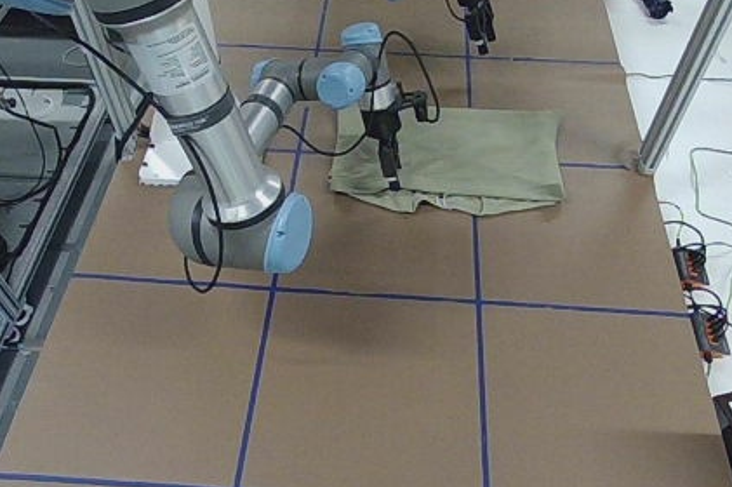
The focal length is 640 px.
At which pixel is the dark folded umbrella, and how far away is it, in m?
(658, 4), 1.963 m
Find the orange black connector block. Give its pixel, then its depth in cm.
(691, 260), 136.5 cm
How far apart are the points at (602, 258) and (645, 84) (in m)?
0.786
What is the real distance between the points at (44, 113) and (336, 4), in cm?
147.7
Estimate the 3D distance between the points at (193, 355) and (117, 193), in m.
0.466
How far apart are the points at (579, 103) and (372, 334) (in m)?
0.859
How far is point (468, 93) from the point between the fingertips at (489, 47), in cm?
11.5
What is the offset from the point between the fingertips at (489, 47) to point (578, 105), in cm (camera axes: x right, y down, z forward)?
22.5, 12.9, 3.1
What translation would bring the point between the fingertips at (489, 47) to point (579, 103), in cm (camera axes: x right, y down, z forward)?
23.0, 12.4, 3.3
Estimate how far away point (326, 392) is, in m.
1.125
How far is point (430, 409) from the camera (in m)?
1.108
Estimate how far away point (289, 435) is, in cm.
107.9
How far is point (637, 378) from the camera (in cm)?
114.7
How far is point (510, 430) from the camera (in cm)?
108.7
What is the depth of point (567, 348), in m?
1.182
